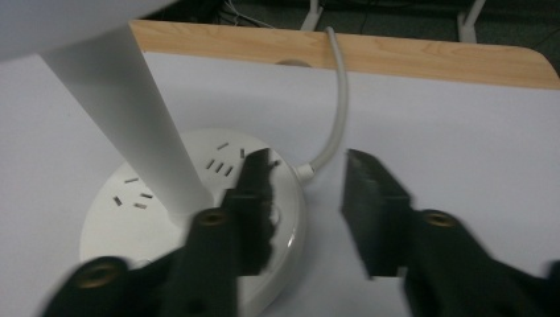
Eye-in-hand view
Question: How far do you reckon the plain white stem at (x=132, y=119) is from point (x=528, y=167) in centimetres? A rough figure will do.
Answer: About 24 cm.

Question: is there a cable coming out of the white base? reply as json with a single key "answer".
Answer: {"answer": "yes"}

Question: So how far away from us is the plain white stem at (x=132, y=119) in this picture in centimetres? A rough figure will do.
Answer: About 9 cm.

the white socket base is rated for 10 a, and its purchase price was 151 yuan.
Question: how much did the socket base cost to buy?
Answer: it cost 151 yuan.

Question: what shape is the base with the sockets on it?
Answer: it's round, like a disc.

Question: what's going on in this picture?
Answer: a robot's dark gripper is reaching over a table toward a round white base with power sockets, a thick white stem and a cable coming out of it.

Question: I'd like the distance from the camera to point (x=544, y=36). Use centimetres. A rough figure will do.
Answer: About 130 cm.

